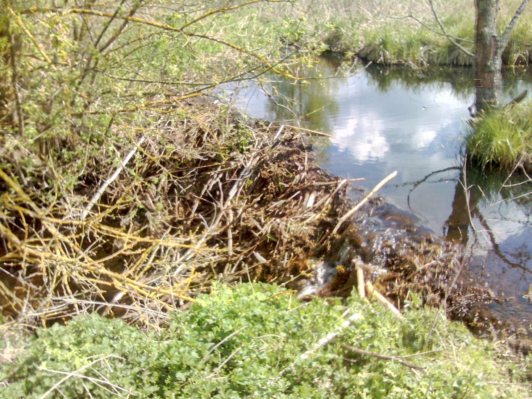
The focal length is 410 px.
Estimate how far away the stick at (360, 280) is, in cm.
347.1
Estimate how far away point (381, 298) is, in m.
3.102
